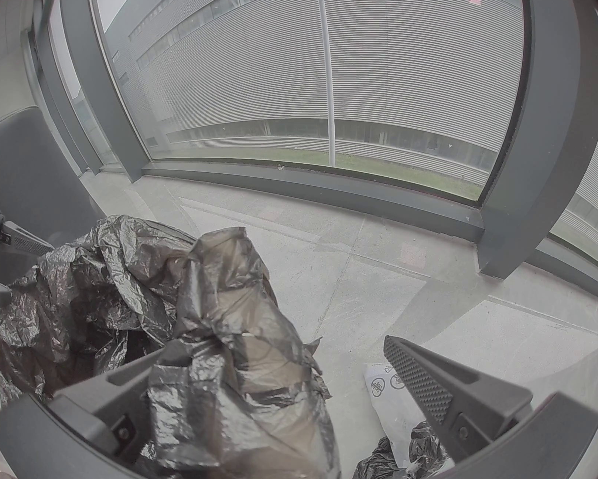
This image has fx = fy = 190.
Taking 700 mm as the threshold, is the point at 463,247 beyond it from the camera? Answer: No.
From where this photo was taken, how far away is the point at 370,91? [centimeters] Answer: Around 31.9 cm.
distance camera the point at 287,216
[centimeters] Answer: Around 45.9 cm.
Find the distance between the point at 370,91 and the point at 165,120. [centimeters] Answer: Around 77.2 cm.
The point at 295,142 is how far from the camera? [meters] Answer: Around 0.483 m.
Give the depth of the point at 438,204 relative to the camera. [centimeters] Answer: Around 36.2 cm.
